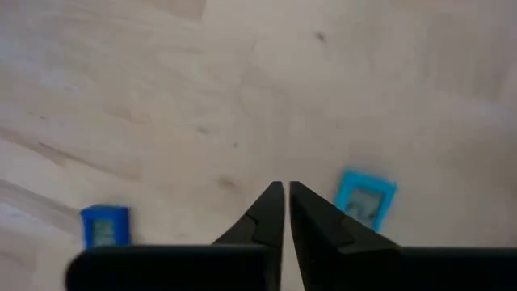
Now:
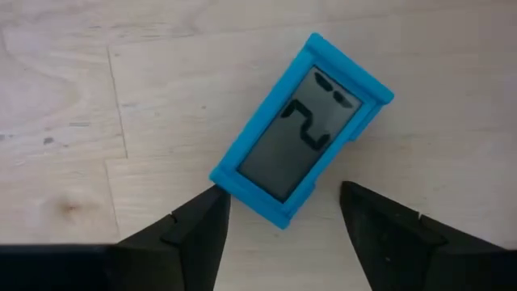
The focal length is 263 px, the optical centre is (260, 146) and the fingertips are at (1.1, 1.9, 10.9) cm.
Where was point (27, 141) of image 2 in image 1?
[217, 137]
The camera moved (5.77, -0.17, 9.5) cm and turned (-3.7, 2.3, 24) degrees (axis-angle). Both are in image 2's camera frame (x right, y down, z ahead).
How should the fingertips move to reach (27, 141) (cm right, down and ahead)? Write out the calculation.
Match in image 1: (217, 137)
Lens distortion: small
With the camera's turn undone = (217, 137) rotated by (3.7, -2.3, -24) degrees = (203, 141)
Disparity in x = 203 − 27 = 176 px
Pixels from centre = 203 − 260 = -57 px
Depth = (focal length × move right − pixels from centre × move ahead) / disparity = (263 × 5.77 − (-57) × 9.5) / 176 = (1517.51 − (-541.5)) / 176 = 2059.01 / 176 = 11.7 cm
Right of the camera = (x − centre x) × depth / focal length = (27 − 260) × 11.7 / 263 = -10.4 cm
Down from the camera = (y − centre y) × depth / focal length = (141 − 146) × 11.7 / 263 = -0.2 cm
From the fingertips = (right, down, depth) − fingertips = (-10.4, -0.2, 11.7) − (1.1, 1.9, 10.9) = (-11.5, -2.1, 0.8) cm
Would closing now pinch that exact spot? no
